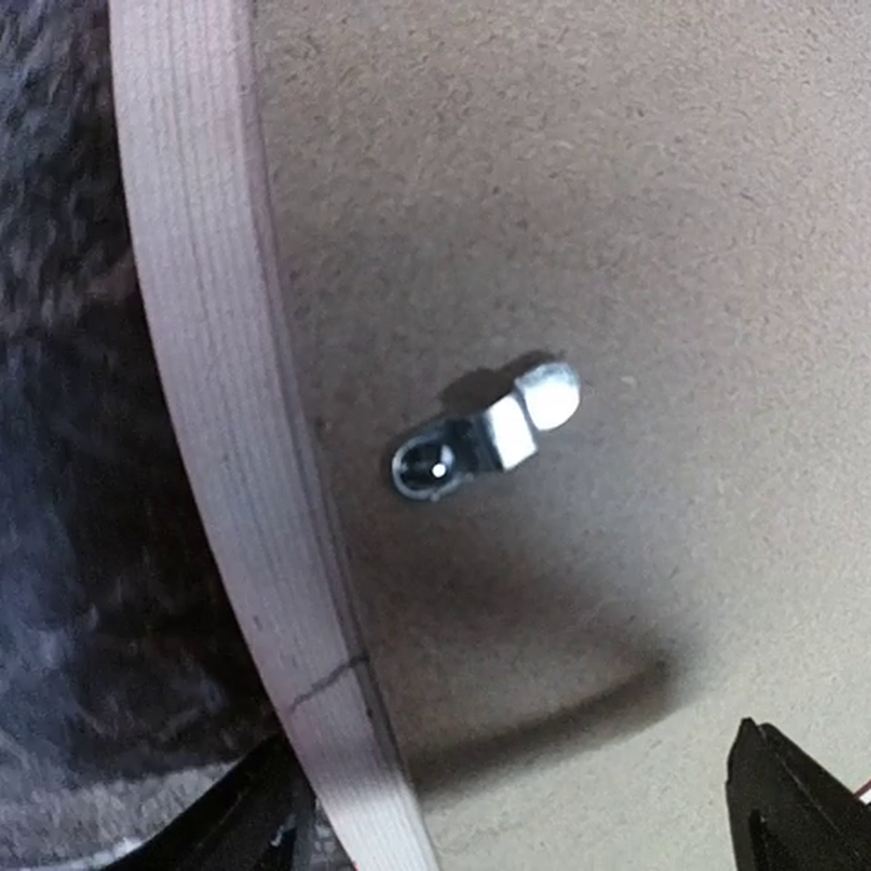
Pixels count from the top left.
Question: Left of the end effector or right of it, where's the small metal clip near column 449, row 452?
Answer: left

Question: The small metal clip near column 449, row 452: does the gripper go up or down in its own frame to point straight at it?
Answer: up

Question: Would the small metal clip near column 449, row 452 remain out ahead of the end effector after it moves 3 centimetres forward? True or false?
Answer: false

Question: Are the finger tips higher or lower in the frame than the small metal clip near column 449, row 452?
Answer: lower

